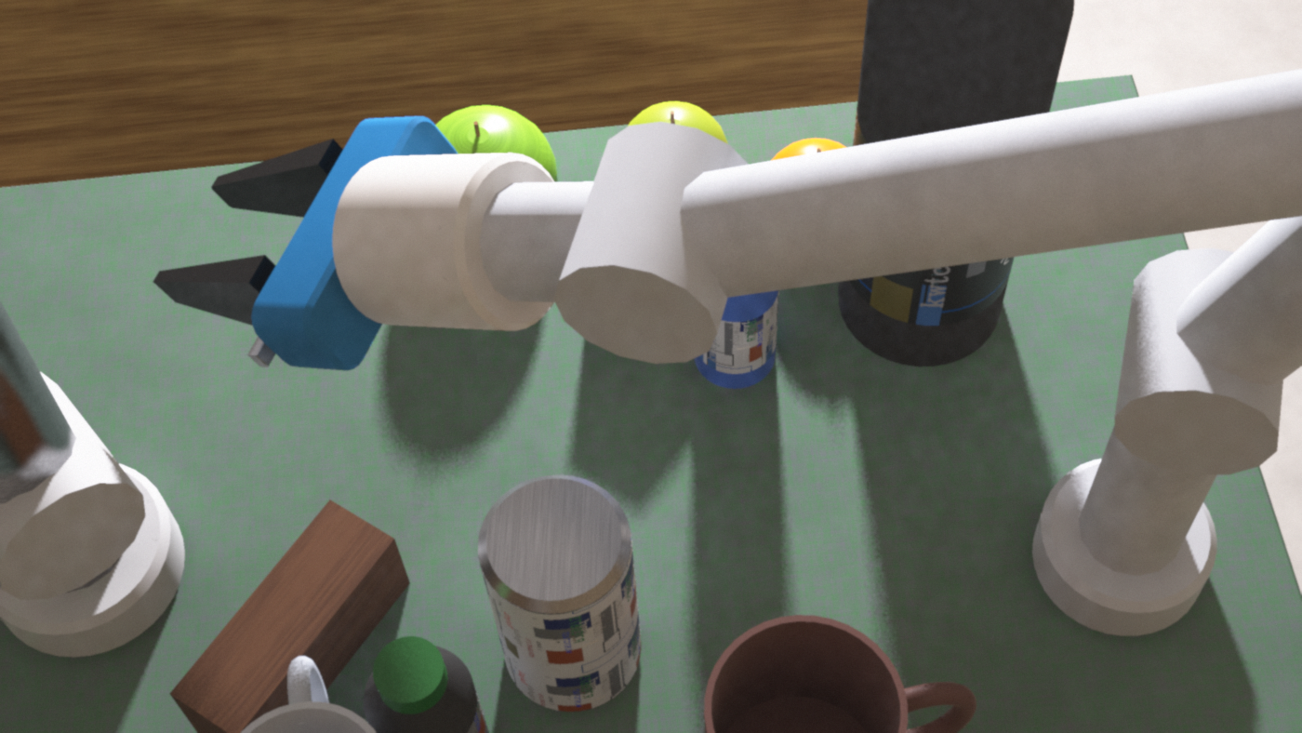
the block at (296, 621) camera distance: 81.4 cm
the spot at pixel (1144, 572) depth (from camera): 82.7 cm
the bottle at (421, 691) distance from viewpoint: 73.8 cm
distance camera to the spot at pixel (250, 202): 84.2 cm
